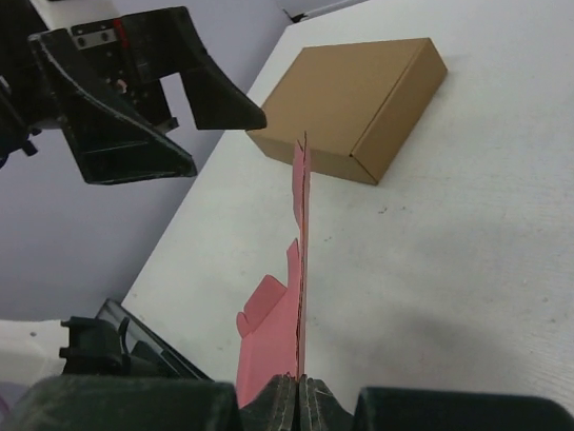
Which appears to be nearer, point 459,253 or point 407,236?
point 459,253

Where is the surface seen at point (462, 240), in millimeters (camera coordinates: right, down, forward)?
(153, 22, 356)

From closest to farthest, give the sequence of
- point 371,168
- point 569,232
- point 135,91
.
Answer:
point 135,91
point 569,232
point 371,168

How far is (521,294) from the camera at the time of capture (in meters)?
0.312

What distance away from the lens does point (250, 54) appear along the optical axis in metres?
0.792

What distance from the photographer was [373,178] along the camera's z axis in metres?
0.426

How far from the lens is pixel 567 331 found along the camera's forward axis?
28.6cm

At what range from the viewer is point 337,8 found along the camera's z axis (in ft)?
2.215

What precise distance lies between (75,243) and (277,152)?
379 millimetres

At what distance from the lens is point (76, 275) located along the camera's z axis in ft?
2.248

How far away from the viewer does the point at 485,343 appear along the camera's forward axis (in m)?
0.318

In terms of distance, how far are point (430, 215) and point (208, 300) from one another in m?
0.303

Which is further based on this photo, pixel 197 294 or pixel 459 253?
pixel 197 294

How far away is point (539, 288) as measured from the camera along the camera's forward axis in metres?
0.306

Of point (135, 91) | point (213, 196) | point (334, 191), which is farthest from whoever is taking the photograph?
point (213, 196)

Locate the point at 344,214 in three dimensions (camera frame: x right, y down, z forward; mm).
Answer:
(63, -1, 447)

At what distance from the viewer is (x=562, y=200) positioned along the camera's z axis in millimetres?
315

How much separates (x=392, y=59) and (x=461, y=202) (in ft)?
0.541

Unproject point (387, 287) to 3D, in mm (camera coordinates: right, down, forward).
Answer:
(94, 67, 387)

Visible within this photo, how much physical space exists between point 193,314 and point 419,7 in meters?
0.476

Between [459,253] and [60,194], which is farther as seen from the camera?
[60,194]

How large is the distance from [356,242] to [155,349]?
305mm

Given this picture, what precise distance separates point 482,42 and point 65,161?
1.912 ft
